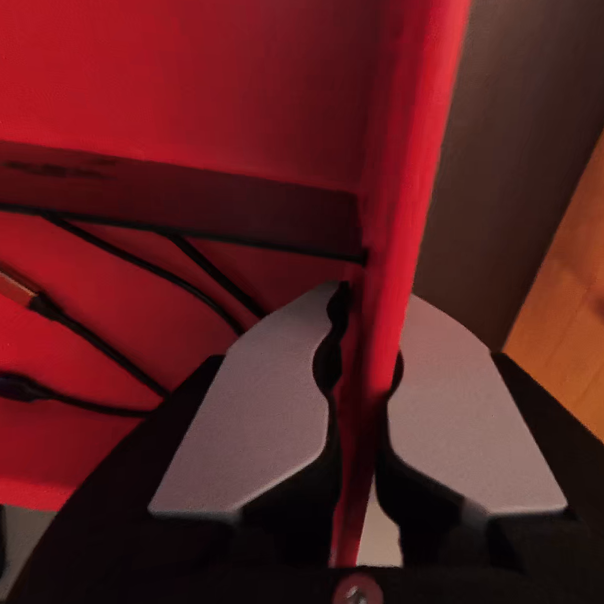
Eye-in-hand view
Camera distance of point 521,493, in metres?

Around 0.061 metres.

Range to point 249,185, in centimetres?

Around 16.0 centimetres.

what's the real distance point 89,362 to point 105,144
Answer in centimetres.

Around 10.8 centimetres.

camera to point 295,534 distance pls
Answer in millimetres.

Around 74 millimetres.

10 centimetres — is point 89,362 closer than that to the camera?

Nope.

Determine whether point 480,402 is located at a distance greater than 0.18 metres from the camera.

Nope.

